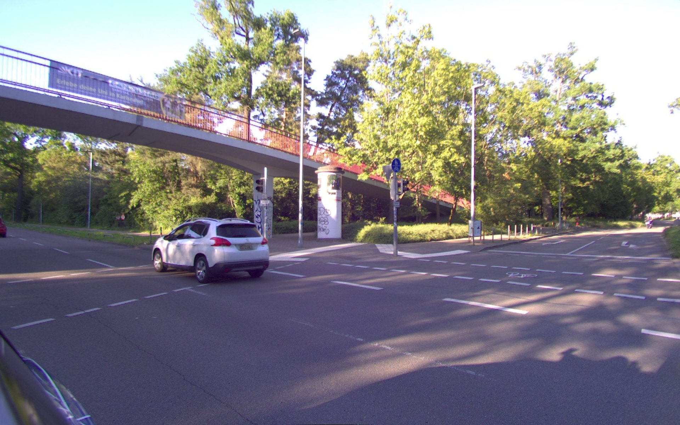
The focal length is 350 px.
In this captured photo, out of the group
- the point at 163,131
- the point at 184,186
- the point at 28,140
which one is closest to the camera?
the point at 163,131

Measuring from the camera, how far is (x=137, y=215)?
1280 inches

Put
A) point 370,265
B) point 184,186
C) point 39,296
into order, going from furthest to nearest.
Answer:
point 184,186 → point 370,265 → point 39,296

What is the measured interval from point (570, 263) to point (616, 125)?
40979mm

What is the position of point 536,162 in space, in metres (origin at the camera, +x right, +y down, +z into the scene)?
(21.87, -5.11, 38.37)

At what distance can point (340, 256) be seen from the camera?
14791mm

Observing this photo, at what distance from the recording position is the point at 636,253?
15.1m

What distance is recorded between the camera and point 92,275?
942 centimetres

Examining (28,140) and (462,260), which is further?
(28,140)

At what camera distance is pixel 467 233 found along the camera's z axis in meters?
24.7

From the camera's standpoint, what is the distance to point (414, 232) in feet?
65.7

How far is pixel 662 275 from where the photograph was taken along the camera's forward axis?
9.38 metres

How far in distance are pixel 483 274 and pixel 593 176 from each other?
4451 centimetres

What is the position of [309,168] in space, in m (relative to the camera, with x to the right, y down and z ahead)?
(-1.61, -2.67, 22.57)

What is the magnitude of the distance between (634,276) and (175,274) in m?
12.1

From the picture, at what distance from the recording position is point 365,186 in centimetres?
2760

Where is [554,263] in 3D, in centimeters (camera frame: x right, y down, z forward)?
(771, 178, 1238)

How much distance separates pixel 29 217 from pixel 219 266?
9171 centimetres

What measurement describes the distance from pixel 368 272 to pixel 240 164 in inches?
482

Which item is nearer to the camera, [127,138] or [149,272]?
[149,272]

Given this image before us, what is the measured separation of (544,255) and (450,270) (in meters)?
6.48

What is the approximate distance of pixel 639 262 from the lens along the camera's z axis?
12.2 metres
